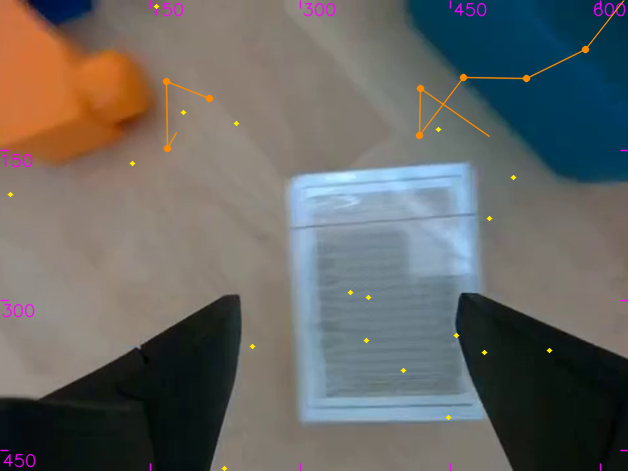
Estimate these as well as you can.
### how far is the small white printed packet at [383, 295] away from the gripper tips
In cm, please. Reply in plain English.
6.4 centimetres.

